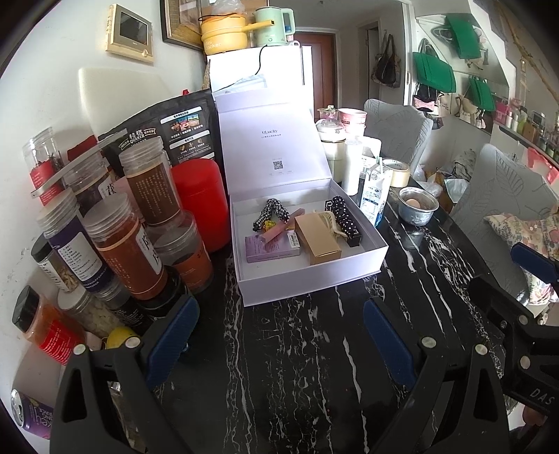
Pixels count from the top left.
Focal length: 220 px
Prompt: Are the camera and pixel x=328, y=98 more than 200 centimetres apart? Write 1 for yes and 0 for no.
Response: 1

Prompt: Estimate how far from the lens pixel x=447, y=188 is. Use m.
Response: 1.387 metres.

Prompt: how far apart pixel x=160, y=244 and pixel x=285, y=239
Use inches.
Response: 8.1 inches.

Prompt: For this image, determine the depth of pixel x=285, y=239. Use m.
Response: 0.371 metres.

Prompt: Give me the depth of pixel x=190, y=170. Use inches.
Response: 12.2 inches.

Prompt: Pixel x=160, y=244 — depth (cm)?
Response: 24.6 centimetres.

